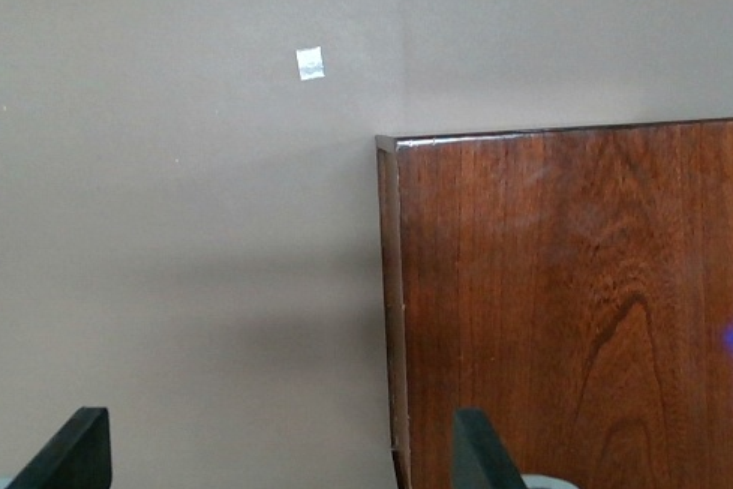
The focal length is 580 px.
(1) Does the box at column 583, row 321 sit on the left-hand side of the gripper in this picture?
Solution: No.
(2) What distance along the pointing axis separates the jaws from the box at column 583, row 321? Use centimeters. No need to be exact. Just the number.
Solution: 22
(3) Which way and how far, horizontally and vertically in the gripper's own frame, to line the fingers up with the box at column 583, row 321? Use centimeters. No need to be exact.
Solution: right by 19, then down by 3
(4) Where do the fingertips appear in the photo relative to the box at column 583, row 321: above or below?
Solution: Below.
